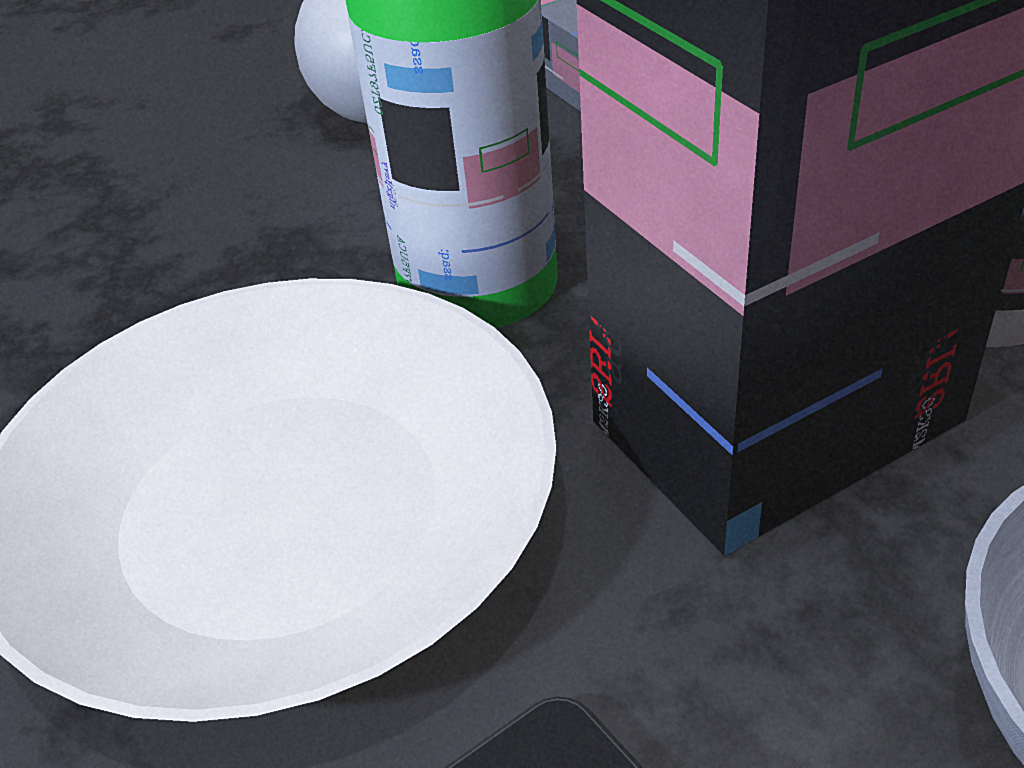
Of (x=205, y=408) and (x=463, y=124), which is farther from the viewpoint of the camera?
(x=205, y=408)

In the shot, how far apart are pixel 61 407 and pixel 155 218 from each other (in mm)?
134

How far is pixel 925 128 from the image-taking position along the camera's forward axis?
0.806ft

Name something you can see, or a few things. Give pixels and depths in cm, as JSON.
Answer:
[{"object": "plate", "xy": [265, 498], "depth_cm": 33.1}]

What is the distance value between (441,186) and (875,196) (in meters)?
0.143

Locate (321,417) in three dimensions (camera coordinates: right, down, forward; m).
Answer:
(-0.060, 0.011, 0.355)

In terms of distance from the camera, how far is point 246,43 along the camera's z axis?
1.858 ft

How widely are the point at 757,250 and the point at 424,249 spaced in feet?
0.500

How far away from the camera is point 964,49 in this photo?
237mm

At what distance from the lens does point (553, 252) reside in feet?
1.282

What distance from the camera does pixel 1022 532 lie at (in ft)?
0.879

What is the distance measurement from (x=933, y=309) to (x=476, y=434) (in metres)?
0.131

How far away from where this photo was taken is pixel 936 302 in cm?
29.0

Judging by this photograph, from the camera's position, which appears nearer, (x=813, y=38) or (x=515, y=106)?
(x=813, y=38)

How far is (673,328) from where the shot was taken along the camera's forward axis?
11.02 inches

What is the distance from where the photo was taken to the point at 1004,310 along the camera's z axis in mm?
350

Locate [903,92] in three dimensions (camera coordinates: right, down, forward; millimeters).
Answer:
(82, -61, 235)

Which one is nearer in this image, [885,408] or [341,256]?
[885,408]
